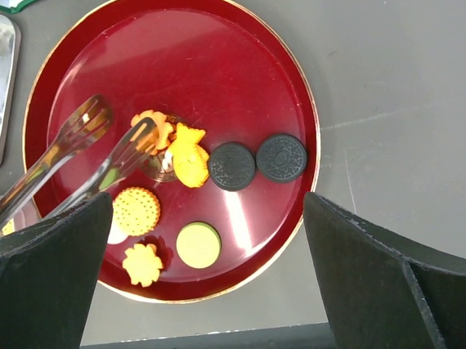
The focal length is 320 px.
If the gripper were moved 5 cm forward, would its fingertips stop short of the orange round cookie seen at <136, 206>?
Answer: yes
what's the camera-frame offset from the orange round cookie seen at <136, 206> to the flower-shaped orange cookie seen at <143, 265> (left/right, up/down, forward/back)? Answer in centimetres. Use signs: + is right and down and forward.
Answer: (0.7, 6.0, 0.1)
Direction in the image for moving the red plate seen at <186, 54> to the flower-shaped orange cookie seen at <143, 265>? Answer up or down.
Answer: down
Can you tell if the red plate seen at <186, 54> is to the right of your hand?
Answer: no
